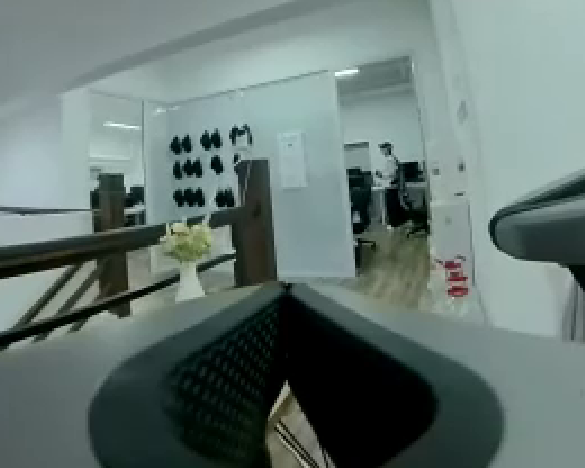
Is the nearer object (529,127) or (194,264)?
(194,264)

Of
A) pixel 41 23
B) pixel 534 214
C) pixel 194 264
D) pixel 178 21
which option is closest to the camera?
pixel 534 214

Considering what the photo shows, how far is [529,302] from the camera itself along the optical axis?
1573 mm

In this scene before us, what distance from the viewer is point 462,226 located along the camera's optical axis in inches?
96.44

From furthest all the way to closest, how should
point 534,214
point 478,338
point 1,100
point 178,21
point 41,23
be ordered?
point 1,100, point 41,23, point 178,21, point 534,214, point 478,338

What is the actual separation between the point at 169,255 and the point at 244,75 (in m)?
3.481

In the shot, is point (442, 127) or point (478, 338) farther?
point (442, 127)

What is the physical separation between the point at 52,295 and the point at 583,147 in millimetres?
3263

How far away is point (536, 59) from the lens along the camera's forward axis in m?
1.248

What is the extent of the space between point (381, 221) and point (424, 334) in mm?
5043

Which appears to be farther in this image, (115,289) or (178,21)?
(115,289)

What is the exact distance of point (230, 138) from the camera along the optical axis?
412.1cm

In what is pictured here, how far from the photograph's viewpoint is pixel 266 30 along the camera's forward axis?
358.7cm

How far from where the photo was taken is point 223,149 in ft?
13.754

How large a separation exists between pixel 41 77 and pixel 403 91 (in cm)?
422.4

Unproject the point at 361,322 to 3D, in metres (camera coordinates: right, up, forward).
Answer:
(0.018, -0.024, 0.093)

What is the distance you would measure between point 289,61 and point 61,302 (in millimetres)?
3345

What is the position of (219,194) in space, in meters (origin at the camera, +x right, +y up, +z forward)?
(-0.950, 0.488, 4.346)

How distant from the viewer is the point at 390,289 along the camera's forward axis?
3407 mm

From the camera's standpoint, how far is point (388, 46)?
319.4cm

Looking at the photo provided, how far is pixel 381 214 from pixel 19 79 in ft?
16.108

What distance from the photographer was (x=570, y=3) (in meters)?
1.100

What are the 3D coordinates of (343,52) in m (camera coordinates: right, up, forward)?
(0.596, 1.991, 3.379)
